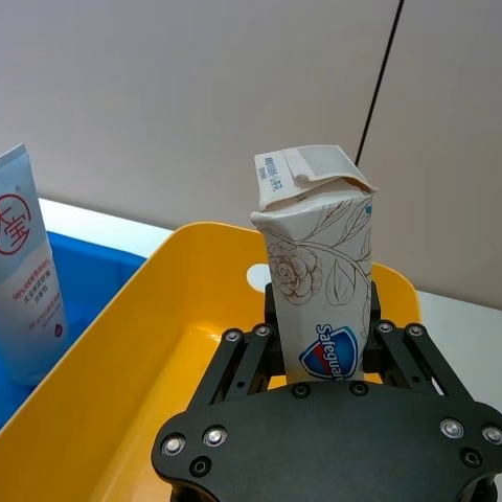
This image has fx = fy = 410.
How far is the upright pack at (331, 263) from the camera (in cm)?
13.4
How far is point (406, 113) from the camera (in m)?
0.438
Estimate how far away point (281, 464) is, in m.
0.096
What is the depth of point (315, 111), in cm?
44.8
